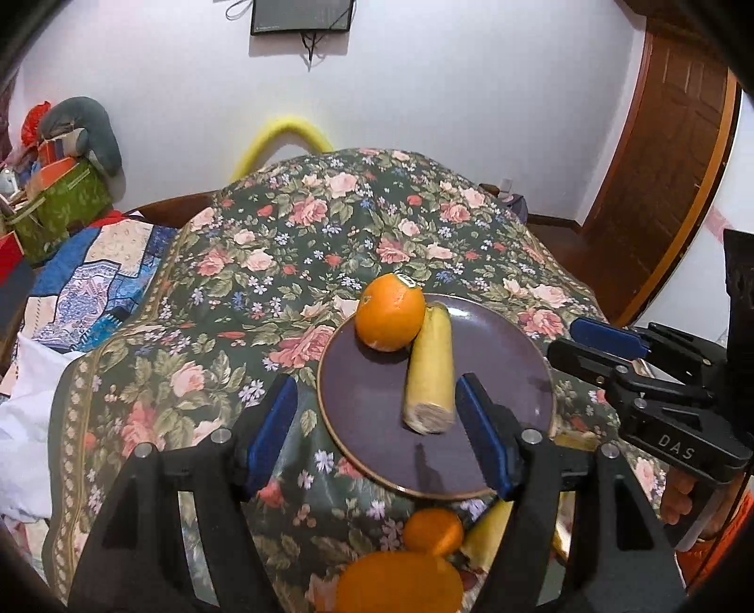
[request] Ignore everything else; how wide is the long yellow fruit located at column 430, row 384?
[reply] 0.033 m.
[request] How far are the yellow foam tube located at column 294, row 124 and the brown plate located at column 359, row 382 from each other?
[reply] 1.233 m.
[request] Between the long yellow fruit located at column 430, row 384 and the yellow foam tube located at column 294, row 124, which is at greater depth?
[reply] The yellow foam tube.
